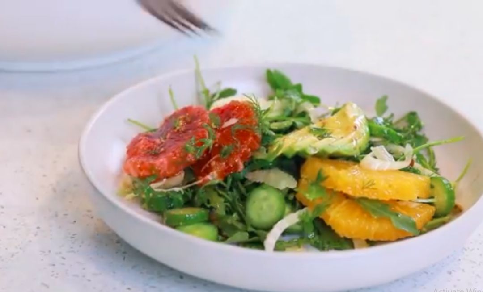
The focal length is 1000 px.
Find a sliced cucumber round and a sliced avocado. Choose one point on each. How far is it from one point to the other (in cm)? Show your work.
Sliced cucumber round: pixel (265, 206), depth ≈ 53.7 cm
Sliced avocado: pixel (327, 136), depth ≈ 57.1 cm
Offset across the image ≈ 5.3 cm
Depth offset = 57.1 − 53.7 = 3.4 cm
Straight-line distance = √(offset across the image² + depth offset²) = √(5.3² + 3.4²) = 6.3 cm
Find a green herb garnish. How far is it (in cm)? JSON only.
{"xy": [388, 214], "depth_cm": 52.0}
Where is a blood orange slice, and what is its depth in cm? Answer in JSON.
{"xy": [167, 144], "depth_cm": 57.7}
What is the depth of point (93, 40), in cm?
71.3
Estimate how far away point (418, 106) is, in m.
0.661
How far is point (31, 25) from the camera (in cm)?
68.7
